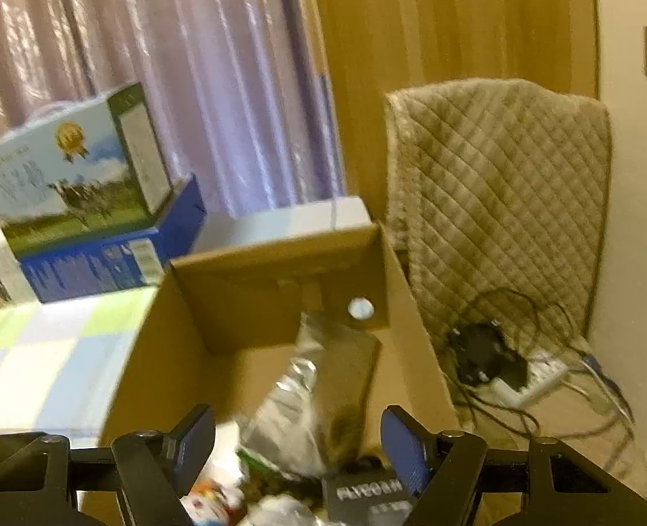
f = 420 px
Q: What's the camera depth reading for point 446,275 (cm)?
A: The range from the camera to point 446,275 is 73.2 cm.
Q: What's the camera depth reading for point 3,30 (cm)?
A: The range from the camera to point 3,30 is 115.5 cm.
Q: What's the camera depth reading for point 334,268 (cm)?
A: The range from the camera to point 334,268 is 41.1 cm.
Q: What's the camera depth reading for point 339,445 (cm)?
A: The range from the camera to point 339,445 is 32.4 cm.
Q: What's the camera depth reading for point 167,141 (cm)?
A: The range from the camera to point 167,141 is 149.7 cm.
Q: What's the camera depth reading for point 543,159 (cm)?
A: The range from the camera to point 543,159 is 64.8 cm.
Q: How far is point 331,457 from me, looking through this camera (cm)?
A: From the lens, point 331,457 is about 31.1 cm away.
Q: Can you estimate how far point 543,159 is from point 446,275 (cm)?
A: The real-world distance between point 446,275 and point 543,159 is approximately 27.0 cm.
